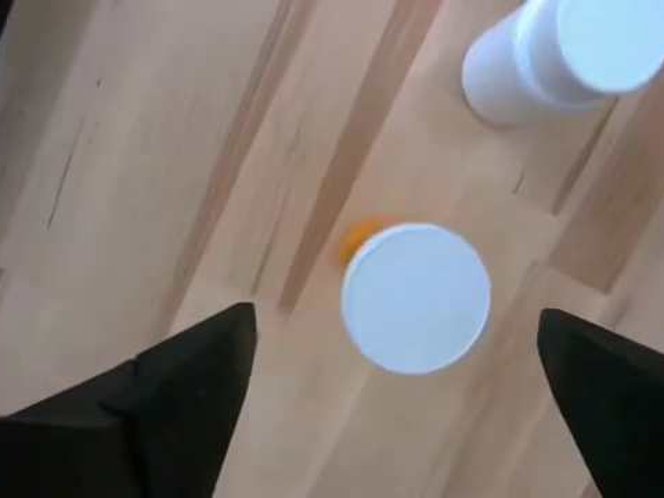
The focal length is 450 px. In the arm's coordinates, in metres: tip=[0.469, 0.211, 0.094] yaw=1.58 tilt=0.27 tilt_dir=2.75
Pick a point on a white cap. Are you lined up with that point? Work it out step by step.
White cap: pixel (418, 299)
Spot straight below the gripper: (392, 312)
Error right in the image ≈ 0.007 m
Error up in the image ≈ 0.004 m
Image right, in the arm's axes = (cos(yaw), sin(yaw)) = (cos(1.58), sin(1.58)) = (-0.009, 1.000)
Image up, in the arm's axes = (-sin(yaw), cos(yaw)) = (-1.000, -0.009)
Move = error right · image right + error up · image up = 0.007 · (-0.009, 1.000) + 0.004 · (-1.000, -0.009) = (-0.004, 0.007) m
New position = tip + move = (0.469, 0.211) + (-0.004, 0.007) = (0.465, 0.218) m
Distance to move = √((-0.004)² + 0.007²) = 0.008 m
Lined up (within 0.02 m)? 0.008 < 0.02, so yes
